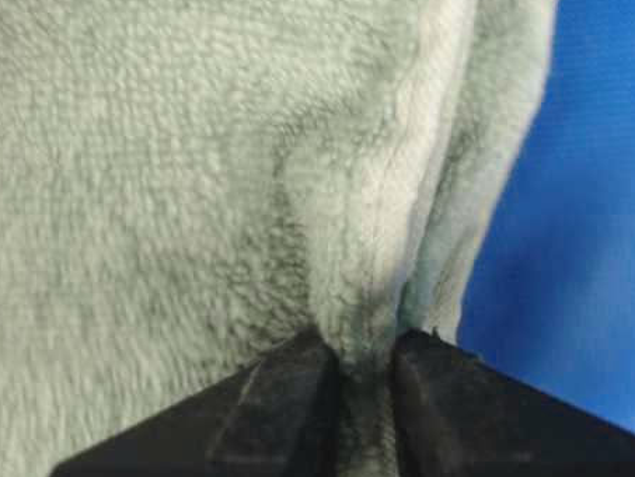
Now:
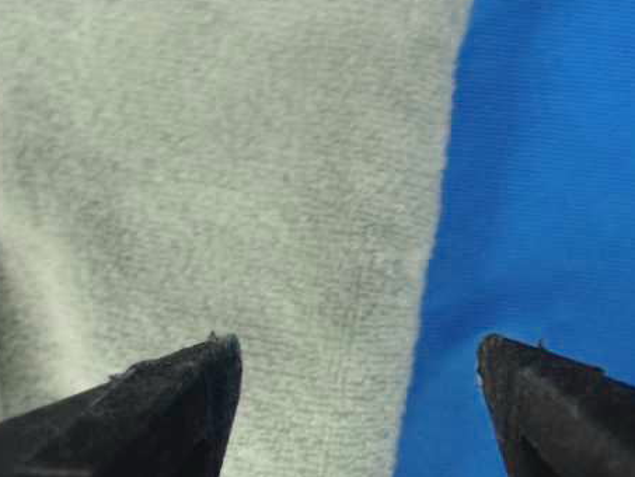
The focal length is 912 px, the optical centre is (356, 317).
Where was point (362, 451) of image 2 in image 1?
out of view
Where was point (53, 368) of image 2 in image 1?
out of view
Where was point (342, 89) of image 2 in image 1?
out of view
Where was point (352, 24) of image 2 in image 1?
out of view
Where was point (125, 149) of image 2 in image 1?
out of view
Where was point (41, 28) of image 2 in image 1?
out of view
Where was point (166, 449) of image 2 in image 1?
on the gripper
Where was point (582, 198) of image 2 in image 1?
out of view
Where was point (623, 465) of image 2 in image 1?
on the gripper
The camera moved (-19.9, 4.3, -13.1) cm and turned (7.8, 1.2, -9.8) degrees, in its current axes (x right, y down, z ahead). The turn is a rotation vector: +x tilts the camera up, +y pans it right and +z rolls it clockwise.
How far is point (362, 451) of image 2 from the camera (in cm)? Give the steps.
Same point in image 1: out of view, so can't triangulate
Depth ≈ 24.7 cm
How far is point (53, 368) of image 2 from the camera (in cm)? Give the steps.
Same point in image 1: out of view, so can't triangulate
Depth ≈ 25.1 cm
